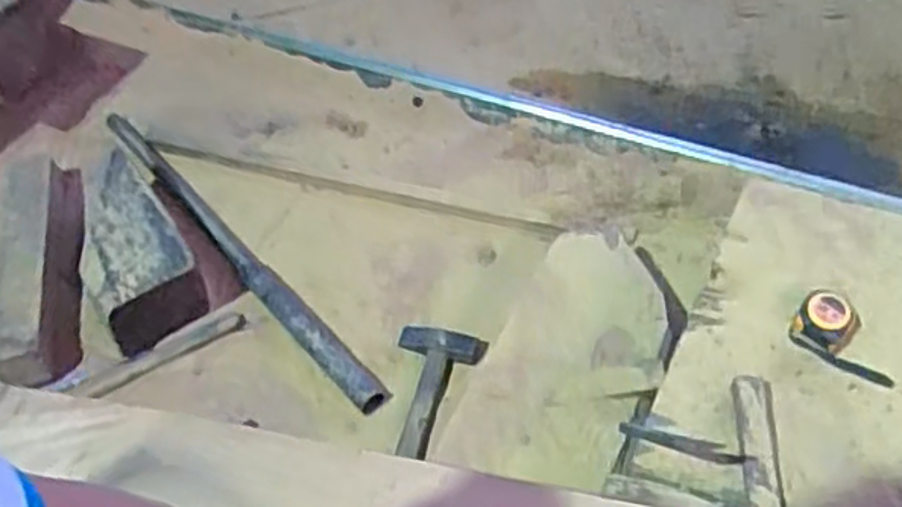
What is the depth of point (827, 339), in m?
1.109
